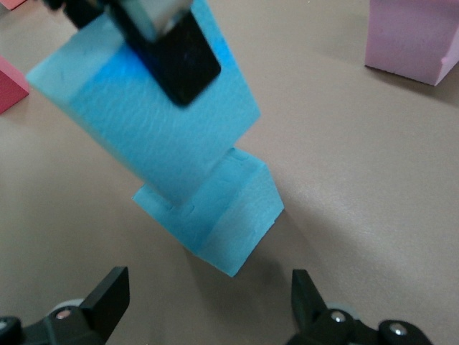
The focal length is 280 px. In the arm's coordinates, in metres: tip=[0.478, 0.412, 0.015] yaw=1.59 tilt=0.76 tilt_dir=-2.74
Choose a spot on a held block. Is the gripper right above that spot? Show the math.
Held block: pixel (143, 108)
Spot straight below the gripper: (228, 283)
Offset right in the image ≈ 0.018 m (as if seen from straight overhead; perspective puts the point's pixel left of the landing spot)
Offset up in the image ≈ 0.031 m
Image right, in the arm's axes = (cos(yaw), sin(yaw)) = (cos(1.59), sin(1.59)) = (-0.019, 1.000)
Image up, in the arm's axes = (-sin(yaw), cos(yaw)) = (-1.000, -0.019)
Move = offset right × image right + offset up × image up = 0.018 × (-0.019, 1.000) + 0.031 × (-1.000, -0.019) = (-0.031, 0.017) m
Target = tip + move = (0.478, 0.412) + (-0.031, 0.017) = (0.447, 0.429) m
Distance to move = √((-0.031)² + 0.017²) = 0.035 m
Lined up (within 0.02 m)? 0.035 ≥ 0.02, so no
